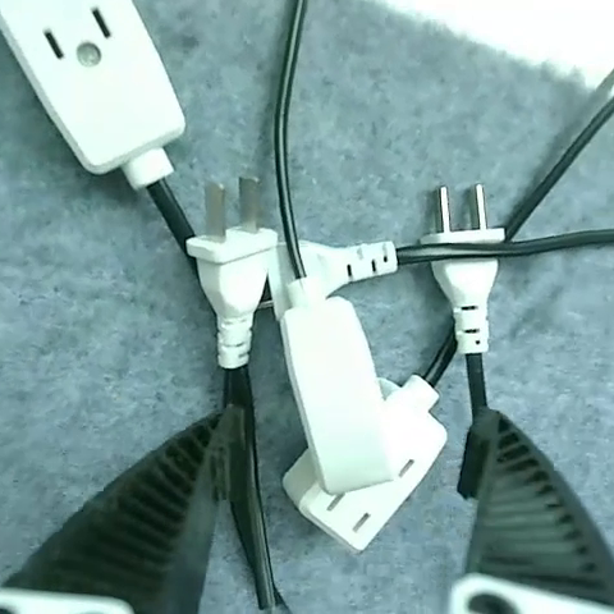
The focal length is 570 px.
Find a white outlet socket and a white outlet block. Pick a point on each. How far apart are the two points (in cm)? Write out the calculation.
White outlet socket: pixel (95, 77), depth ~ 13.9 cm
White outlet block: pixel (351, 424), depth ~ 15.3 cm
Difference in the image plane ~ 10.7 cm
Depth difference = 15.3 - 13.9 = 1.4 cm
Straight-line distance = sqrt(difference in the image plane**2 + depth difference**2) = sqrt(10.7**2 + 1.4**2) = 10.8 cm
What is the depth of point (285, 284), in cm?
16.9
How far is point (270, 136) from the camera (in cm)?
17.3
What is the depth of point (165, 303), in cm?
17.7
